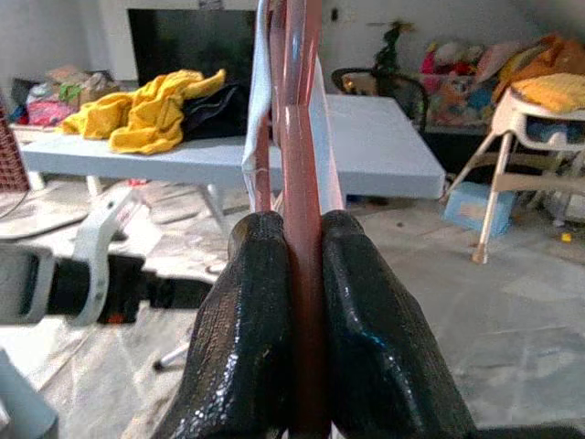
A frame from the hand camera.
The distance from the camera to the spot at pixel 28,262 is 259 millimeters.
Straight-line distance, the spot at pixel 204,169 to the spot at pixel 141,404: 722 millimeters.
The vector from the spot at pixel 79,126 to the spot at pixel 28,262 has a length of 623 millimeters.
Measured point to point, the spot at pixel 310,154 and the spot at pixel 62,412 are 1203 millimeters apart.
